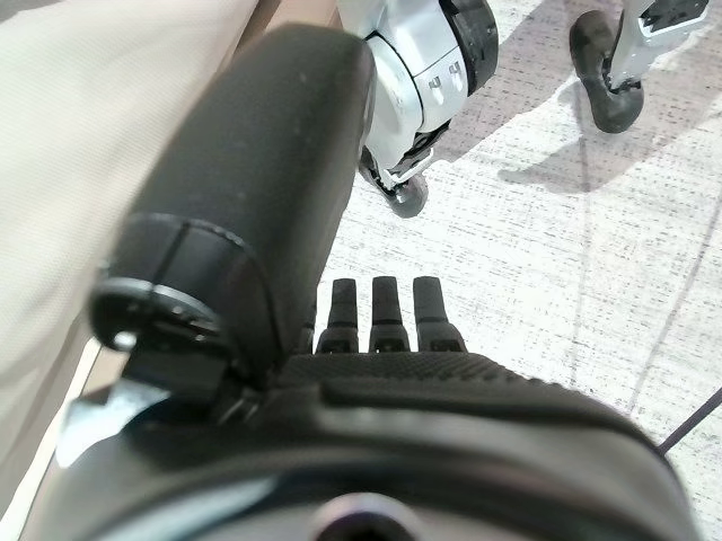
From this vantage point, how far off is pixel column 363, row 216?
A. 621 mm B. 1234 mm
A.
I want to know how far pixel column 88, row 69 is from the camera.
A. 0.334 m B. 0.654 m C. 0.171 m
A.
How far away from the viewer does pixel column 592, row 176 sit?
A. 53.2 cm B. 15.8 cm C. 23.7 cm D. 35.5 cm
A.
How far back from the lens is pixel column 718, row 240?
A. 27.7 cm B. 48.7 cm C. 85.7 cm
B.
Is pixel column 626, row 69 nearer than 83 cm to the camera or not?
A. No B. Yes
B.
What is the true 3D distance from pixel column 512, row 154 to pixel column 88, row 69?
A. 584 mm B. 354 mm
A.
